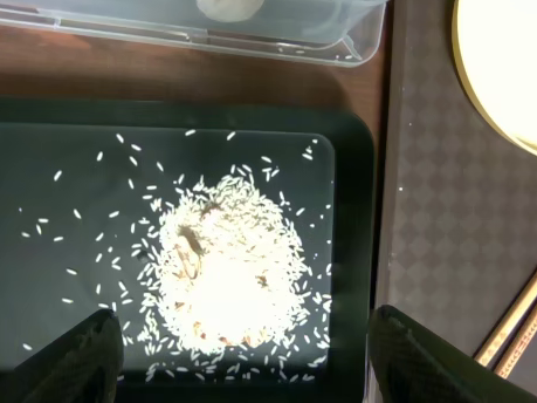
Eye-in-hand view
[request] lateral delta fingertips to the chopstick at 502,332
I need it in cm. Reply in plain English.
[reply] The sideways correction needed to align the end effector with the chopstick at 502,332 is 18.1cm to the right.
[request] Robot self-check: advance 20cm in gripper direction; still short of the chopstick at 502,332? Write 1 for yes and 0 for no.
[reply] 0
